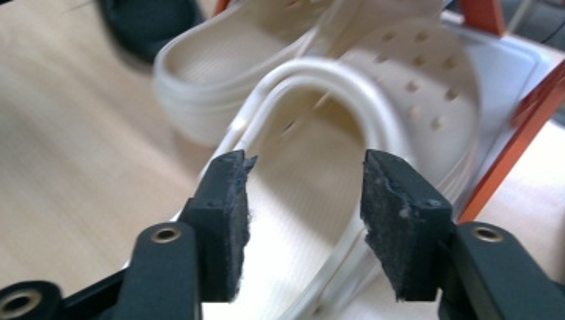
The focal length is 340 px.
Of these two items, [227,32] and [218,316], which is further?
[227,32]

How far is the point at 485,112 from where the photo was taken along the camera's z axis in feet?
0.895

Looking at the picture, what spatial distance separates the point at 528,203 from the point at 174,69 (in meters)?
0.260

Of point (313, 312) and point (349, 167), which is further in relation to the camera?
point (349, 167)

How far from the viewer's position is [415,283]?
7.7cm

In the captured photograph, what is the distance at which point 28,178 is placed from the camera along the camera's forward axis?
24.5 centimetres

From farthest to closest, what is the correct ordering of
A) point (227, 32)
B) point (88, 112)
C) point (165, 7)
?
point (165, 7), point (88, 112), point (227, 32)

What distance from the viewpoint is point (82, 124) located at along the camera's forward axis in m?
0.277

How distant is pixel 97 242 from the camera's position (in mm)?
215

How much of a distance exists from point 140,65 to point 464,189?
296 mm

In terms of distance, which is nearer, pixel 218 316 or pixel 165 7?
pixel 218 316

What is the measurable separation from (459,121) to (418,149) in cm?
3.1

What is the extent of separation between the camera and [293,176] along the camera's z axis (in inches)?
8.96

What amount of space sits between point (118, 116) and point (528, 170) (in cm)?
32.3

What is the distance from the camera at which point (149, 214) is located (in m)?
0.228

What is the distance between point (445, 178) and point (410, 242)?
0.128 meters

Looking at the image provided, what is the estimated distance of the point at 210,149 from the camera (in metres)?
0.262

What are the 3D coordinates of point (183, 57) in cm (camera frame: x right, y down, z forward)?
(-7.0, -7.2, 23.9)

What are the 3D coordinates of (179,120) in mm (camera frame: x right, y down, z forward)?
(-72, -28, 235)

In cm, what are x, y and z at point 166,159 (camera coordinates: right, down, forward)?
(-8.8, -0.1, 25.6)

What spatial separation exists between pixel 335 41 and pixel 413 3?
0.064 m

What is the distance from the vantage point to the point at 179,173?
9.76 inches

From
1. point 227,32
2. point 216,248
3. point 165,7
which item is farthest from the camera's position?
point 165,7
